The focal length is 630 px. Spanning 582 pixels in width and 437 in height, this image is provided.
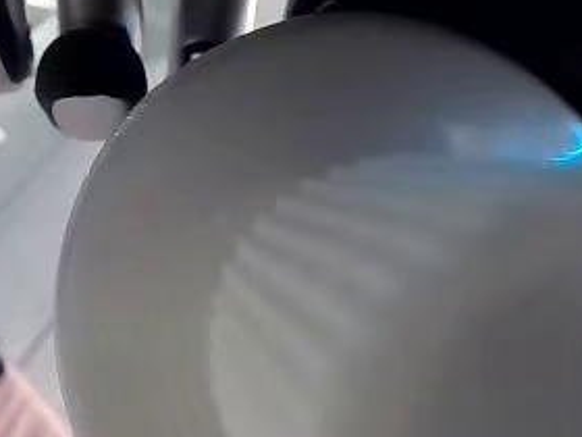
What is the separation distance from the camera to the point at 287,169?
6.4 centimetres

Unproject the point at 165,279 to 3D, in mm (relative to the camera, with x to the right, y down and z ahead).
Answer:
(-14, 7, 69)

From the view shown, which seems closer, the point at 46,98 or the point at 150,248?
the point at 150,248

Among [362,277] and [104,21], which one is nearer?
[362,277]

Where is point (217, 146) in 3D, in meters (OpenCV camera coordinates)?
(-0.008, -0.008, 0.066)

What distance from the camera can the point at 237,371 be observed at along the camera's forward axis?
0.203 feet

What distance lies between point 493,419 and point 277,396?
0.058ft

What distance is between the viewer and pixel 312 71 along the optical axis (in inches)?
2.60

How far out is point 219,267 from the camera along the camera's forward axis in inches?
2.59

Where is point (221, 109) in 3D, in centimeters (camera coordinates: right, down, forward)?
(-0.8, -1.2, 6.7)

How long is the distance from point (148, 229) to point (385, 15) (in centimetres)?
3.5

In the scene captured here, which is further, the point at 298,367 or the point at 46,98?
the point at 46,98

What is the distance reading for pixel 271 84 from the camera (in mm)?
66

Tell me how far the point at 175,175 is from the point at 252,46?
17 millimetres

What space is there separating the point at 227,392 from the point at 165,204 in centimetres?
2.1

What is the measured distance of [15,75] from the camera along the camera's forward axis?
0.10 meters

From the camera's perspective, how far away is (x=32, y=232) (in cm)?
71.3

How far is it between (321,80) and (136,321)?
3.4 cm

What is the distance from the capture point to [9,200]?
0.66 metres

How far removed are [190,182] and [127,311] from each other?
0.68 inches

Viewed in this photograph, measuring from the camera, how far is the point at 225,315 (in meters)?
0.07
